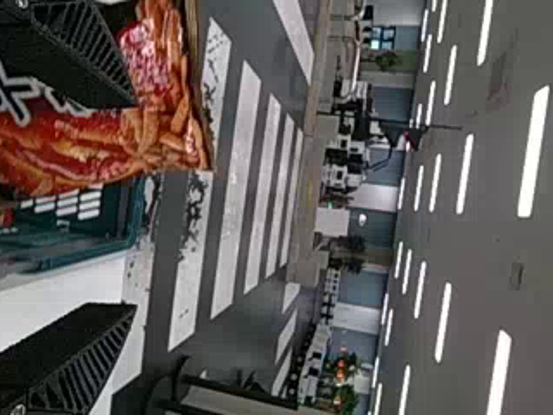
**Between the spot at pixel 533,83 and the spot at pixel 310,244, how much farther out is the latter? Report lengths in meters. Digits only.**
3.8

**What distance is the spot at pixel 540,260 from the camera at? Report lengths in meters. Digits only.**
3.3

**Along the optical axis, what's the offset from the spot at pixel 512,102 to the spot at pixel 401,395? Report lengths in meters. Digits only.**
4.1

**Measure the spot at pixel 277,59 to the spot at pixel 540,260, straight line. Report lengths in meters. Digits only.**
3.3

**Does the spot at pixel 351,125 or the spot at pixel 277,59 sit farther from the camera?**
spot at pixel 351,125

